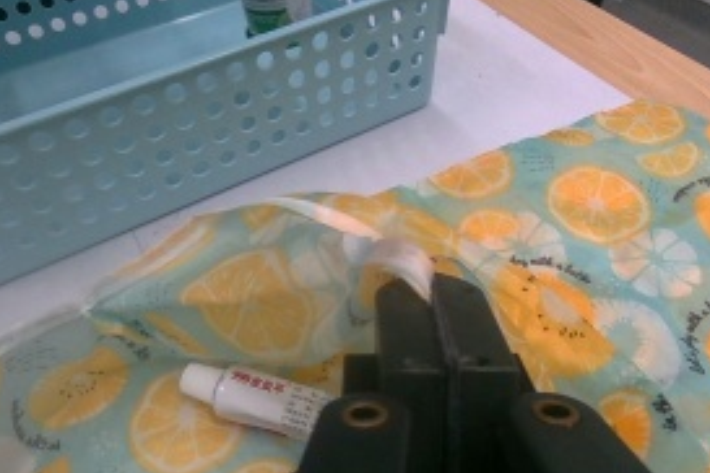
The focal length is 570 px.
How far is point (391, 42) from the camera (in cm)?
29.4
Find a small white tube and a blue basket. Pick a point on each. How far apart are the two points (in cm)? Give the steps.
Small white tube: at (253, 398), depth ≈ 21.5 cm
Blue basket: at (89, 102), depth ≈ 22.9 cm
Difference across the image ≈ 13.7 cm
Depth difference = 22.9 − 21.5 = 1.4 cm
Distance = √(difference across the image² + depth difference²) = √(13.7² + 1.4²) = 13.8 cm
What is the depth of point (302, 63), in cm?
27.5
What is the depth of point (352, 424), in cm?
6.9
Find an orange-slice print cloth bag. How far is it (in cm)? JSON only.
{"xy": [706, 307], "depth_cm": 25.4}
